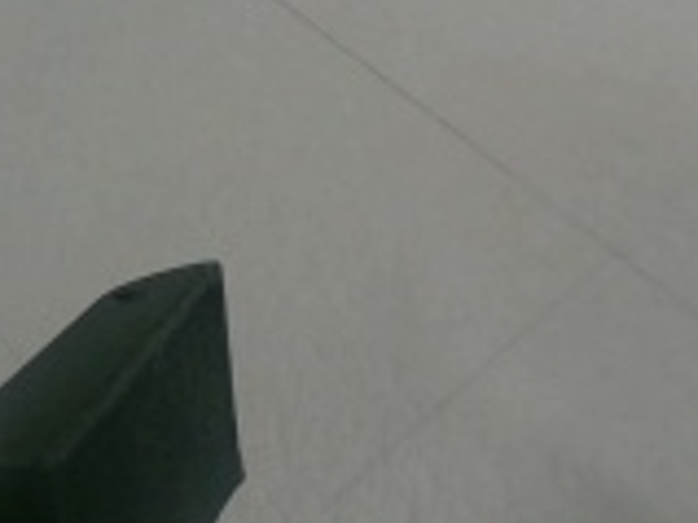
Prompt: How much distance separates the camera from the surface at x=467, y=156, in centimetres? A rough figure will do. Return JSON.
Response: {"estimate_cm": 20}

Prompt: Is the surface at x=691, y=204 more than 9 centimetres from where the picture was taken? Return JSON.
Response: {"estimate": true}

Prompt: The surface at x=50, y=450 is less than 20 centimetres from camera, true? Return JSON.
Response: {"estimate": true}

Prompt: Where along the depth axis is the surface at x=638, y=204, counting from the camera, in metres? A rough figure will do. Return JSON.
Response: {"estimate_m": 0.19}

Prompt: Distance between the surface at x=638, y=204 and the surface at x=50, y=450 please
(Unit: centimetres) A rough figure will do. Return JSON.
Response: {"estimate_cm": 14}

